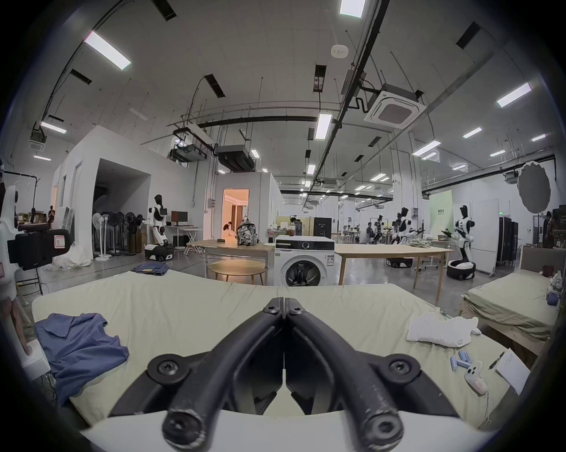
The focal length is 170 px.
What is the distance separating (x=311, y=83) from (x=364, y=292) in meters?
5.644

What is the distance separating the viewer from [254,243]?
1884mm

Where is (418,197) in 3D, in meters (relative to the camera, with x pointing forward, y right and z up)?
(5.290, 5.486, 1.180)

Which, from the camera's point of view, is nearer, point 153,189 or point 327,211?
point 153,189

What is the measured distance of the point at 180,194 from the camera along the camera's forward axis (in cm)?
547.9

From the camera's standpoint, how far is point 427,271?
120.57 inches

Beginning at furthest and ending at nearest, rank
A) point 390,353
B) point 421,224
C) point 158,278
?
point 421,224 > point 158,278 > point 390,353

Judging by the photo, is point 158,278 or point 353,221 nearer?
point 158,278

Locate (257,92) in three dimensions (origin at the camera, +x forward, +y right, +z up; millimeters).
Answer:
(4350, -855, 4430)

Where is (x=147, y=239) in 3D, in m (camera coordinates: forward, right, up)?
(3.978, -4.089, -0.394)

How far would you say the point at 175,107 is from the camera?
4.473 metres

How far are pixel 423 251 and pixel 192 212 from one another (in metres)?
6.897

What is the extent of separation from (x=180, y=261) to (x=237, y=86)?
5457mm

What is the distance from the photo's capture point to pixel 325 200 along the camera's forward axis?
330.42 inches

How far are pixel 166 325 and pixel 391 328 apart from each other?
91.2cm

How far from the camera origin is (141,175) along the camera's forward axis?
3.834 m

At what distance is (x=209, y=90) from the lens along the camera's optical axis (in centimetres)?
403.9

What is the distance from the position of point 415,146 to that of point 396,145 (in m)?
1.038

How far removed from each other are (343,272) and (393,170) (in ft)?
21.682

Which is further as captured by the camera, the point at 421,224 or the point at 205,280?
the point at 421,224

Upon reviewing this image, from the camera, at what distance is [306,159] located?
8849 millimetres

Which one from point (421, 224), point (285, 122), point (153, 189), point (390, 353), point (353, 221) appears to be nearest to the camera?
point (390, 353)

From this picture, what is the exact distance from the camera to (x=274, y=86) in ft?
13.459
